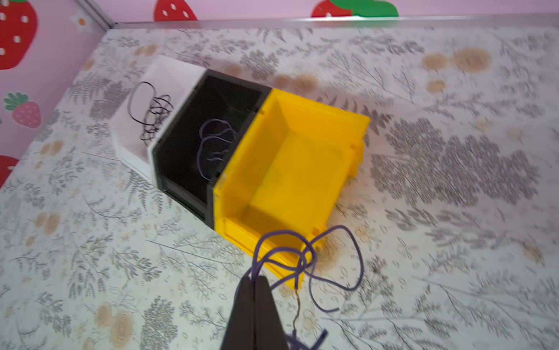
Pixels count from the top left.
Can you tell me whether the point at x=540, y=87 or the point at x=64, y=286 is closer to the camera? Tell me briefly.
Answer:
The point at x=540, y=87 is closer.
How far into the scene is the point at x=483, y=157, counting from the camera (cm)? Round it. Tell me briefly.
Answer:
It's roughly 29 cm from the lens.
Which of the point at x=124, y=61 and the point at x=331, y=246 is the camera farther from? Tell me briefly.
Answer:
It would be the point at x=124, y=61.
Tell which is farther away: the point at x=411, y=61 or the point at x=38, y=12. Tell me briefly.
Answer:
That would be the point at x=38, y=12.
